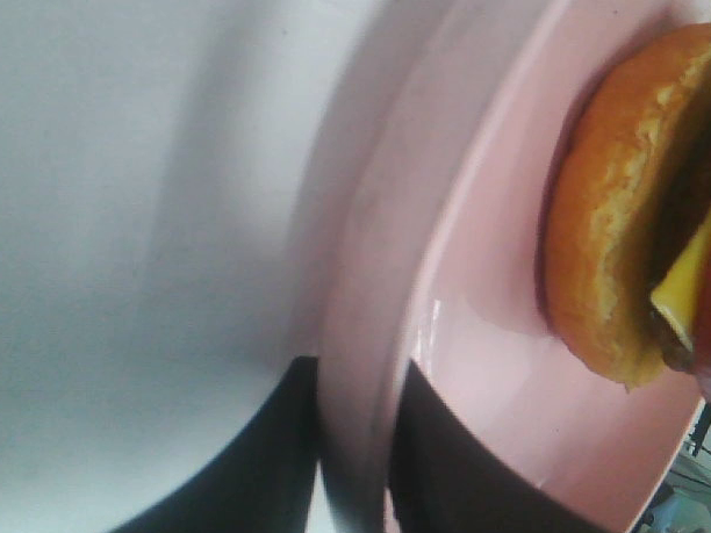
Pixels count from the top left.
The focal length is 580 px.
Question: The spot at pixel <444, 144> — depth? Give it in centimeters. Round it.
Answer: I'd estimate 7 cm.

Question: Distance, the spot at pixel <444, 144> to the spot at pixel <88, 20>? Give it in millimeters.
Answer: Approximately 53 mm.

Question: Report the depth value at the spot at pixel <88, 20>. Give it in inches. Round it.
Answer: Roughly 3 in.

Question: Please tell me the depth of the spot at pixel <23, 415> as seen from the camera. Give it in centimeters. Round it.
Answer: Approximately 9 cm.

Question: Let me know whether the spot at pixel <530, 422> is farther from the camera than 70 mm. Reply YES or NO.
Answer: YES

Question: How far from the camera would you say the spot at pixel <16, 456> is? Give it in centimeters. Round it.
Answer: The depth is 10 cm.

